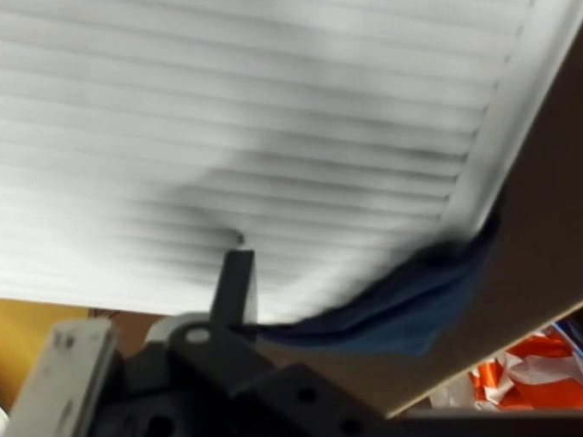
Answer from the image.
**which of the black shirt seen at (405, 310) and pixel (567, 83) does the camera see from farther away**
Pixel (567, 83) is the more distant one.

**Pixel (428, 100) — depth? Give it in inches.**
Somewhere near 5.4 inches.

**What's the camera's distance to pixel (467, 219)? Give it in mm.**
Somewhere near 157 millimeters.

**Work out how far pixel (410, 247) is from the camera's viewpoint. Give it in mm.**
It's about 164 millimeters away.

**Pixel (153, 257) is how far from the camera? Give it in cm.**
Maybe 16.6 centimeters.

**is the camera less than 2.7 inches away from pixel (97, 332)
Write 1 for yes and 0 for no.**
0

